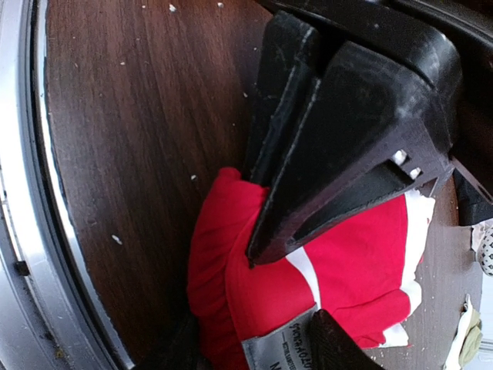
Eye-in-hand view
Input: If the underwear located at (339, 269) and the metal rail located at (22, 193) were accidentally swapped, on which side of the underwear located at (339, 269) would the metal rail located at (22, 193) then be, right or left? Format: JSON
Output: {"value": "right"}
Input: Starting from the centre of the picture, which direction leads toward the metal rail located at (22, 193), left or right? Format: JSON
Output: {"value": "left"}
